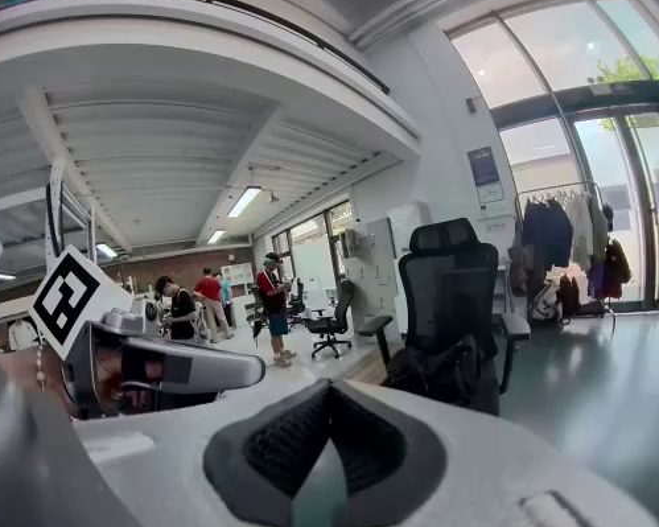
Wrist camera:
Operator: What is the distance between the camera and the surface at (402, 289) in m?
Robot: roughly 2.52 meters
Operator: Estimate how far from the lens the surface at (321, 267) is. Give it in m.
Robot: roughly 4.58 meters
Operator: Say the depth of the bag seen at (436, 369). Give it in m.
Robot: roughly 0.71 meters
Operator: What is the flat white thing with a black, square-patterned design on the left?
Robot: A fiducial marker
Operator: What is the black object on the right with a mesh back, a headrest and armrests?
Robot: An office chair
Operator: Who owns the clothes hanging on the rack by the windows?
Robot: I can't tell from the photo who owns those clothes.
